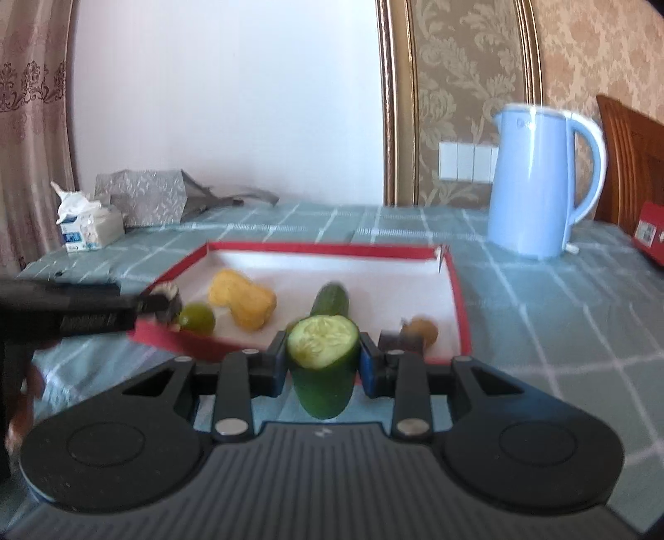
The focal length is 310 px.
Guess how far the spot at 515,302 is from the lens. About 11.7 inches.
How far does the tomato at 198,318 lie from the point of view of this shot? Somewhere near 10.1 inches.
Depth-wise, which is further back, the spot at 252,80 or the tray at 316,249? I'd go with the spot at 252,80.
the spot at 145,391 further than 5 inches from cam No
